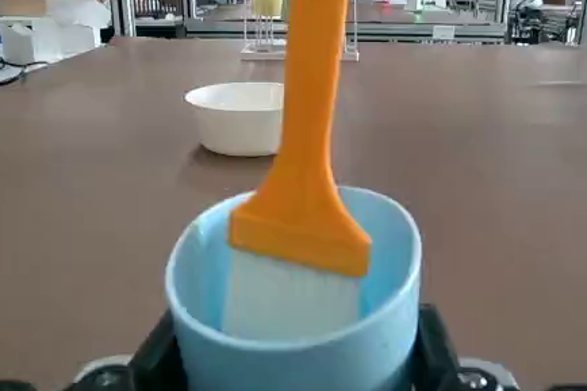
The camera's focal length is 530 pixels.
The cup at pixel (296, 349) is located 6 centimetres from the end effector's fingertips.
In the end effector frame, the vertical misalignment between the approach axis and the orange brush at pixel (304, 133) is 6 centimetres up.
